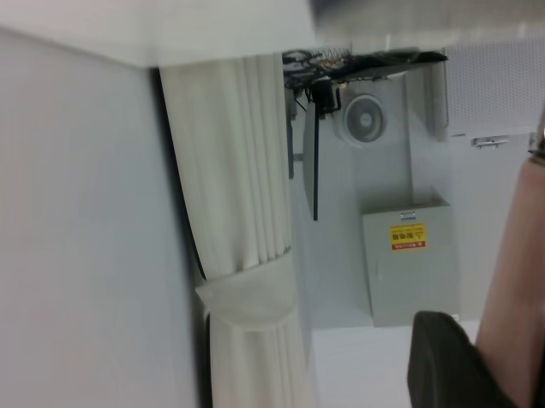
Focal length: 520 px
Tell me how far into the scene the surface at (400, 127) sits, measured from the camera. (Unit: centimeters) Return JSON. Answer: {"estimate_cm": 226.6}
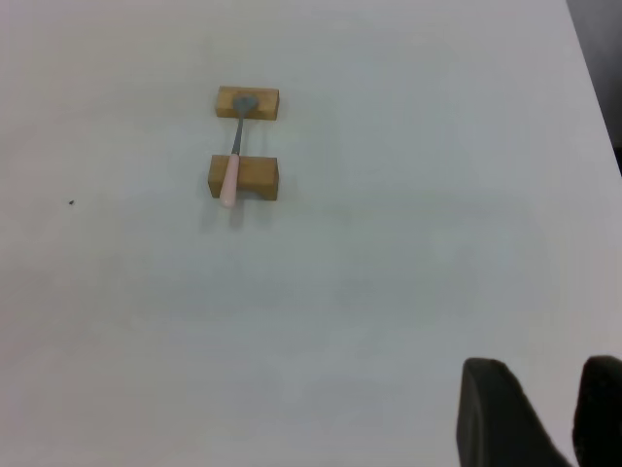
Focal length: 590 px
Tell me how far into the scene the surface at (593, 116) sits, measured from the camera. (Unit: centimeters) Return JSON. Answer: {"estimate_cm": 61.5}
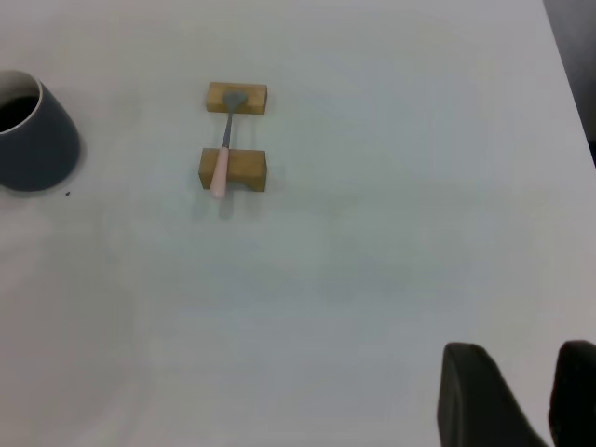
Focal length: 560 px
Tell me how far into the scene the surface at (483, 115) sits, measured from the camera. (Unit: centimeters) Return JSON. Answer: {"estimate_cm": 61.2}
